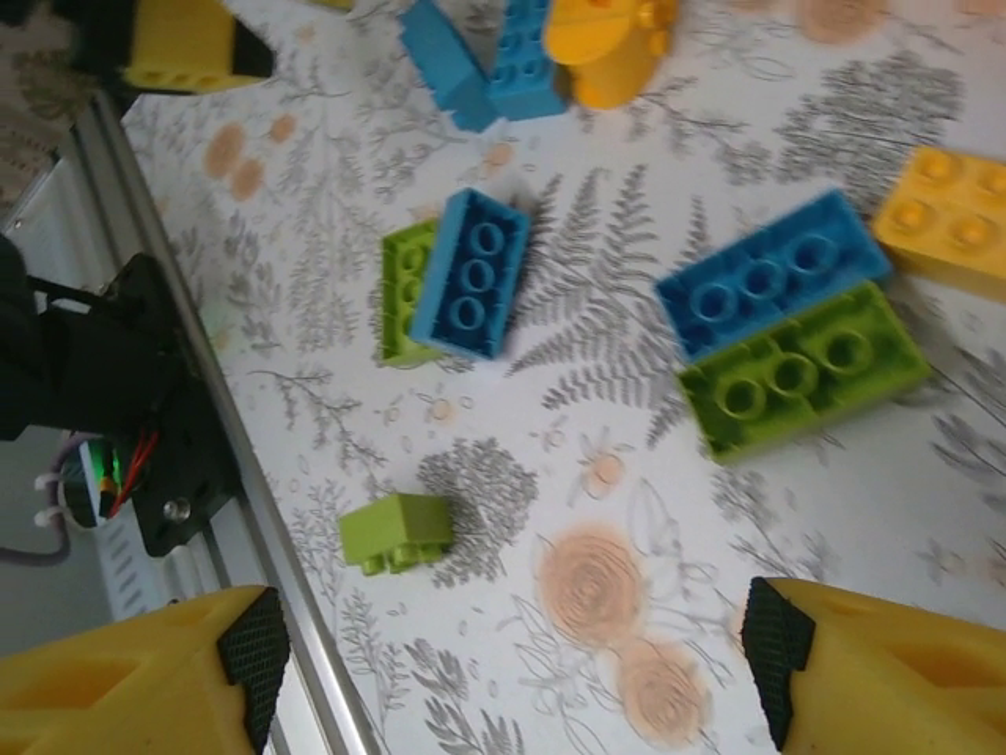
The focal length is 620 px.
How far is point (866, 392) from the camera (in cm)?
17.3
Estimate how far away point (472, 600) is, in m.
0.241
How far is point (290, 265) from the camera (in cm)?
34.3
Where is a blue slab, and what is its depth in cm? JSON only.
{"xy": [772, 283], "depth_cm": 19.6}
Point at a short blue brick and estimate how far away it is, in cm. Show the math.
Location: (472, 268)
Edge pixels: (428, 261), (517, 284)
Apparent size = sqrt((517 - 428)^2 + (284 - 261)^2) = 92 px
Actual size: about 3.8 cm
Depth = focal length * actual size / apparent size = 620 * 3.8 / 92 = 25.6 cm
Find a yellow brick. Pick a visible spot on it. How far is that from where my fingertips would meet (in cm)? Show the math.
Where the fingertips would meet: pixel (515, 611), depth: about 9.3 cm
Yellow brick: pixel (951, 220), depth: about 17.4 cm
Forward = object depth - fingertip depth = 17.4 - 9.3 = 8.1 cm
Right of the fingertips: about 12.6 cm
Down from the fingertips: about -8.0 cm
Distance = sqrt(forward^2 + right^2 + down^2) = sqrt(8.1^2 + 12.6^2 + (-8.0)^2) = 17.0 cm
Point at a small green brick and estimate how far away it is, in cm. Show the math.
Location: (398, 534)
Edge pixels: (340, 542), (452, 524)
Apparent size = sqrt((452 - 340)^2 + (542 - 524)^2) = 113 px
Actual size: about 4.4 cm
Depth = focal length * actual size / apparent size = 620 * 4.4 / 113 = 24.1 cm
